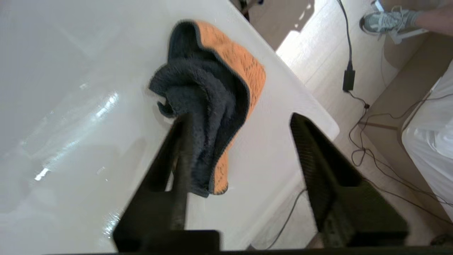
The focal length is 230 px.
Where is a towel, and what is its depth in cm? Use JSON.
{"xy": [208, 96], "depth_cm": 19.1}
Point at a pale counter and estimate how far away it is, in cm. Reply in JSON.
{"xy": [272, 141], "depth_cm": 26.4}
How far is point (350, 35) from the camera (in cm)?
119.5
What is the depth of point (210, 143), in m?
0.198
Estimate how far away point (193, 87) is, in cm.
20.2
